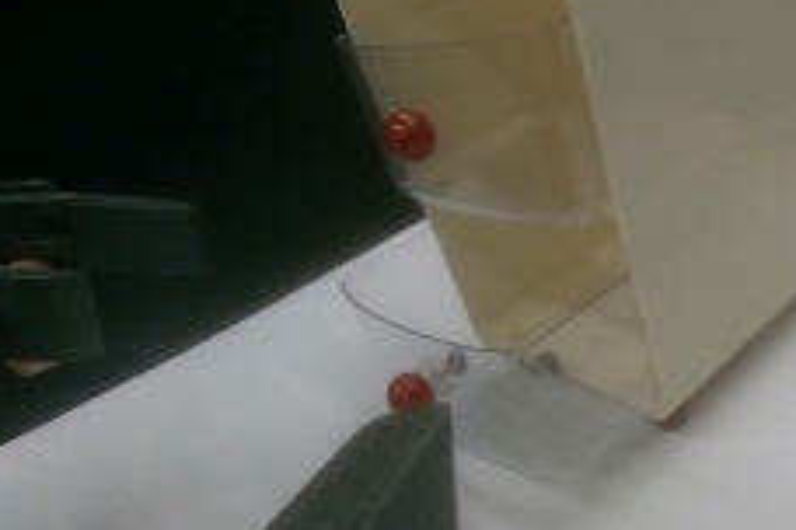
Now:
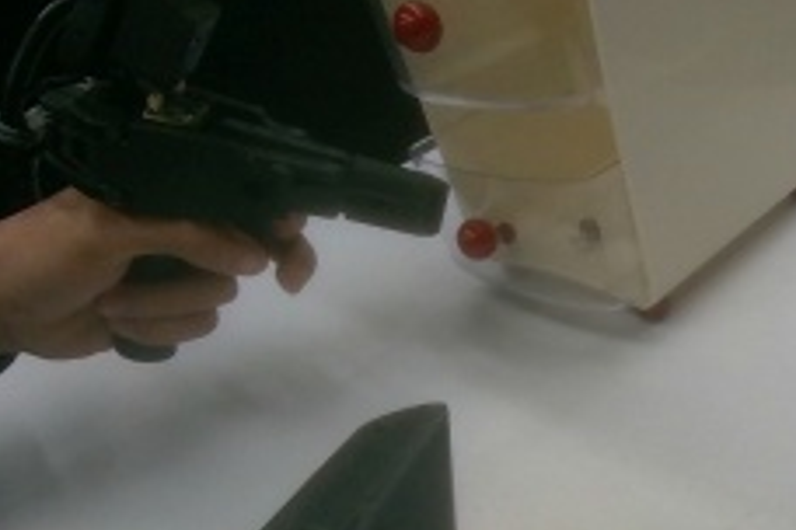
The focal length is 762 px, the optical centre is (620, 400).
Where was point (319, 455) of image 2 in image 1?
out of view
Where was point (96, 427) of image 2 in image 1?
out of view
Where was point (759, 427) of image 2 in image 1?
out of view
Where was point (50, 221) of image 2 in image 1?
hidden
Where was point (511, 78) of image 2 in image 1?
[511, 188]
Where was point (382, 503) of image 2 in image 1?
on the gripper
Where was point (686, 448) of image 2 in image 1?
out of view
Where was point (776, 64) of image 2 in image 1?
out of view
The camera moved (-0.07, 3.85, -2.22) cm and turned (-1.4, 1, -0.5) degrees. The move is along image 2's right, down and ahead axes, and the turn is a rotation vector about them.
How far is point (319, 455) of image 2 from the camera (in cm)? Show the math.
Match in image 1: out of view, so can't triangulate
Estimated depth ≈ 31.4 cm
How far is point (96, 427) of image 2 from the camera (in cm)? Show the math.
Match in image 1: out of view, so can't triangulate
Estimated depth ≈ 36.6 cm
